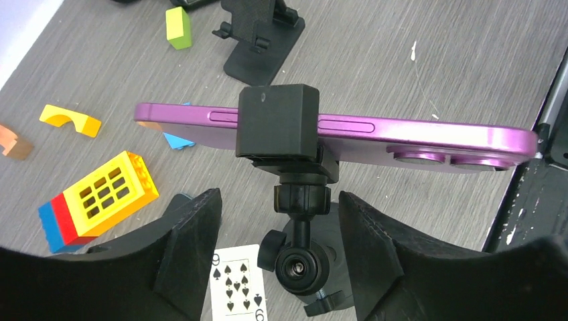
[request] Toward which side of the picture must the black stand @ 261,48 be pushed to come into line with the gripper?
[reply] right
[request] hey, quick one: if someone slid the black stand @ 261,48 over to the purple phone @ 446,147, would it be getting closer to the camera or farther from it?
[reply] closer
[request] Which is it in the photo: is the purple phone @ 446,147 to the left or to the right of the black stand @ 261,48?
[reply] right
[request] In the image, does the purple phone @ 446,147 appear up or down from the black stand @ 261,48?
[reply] down
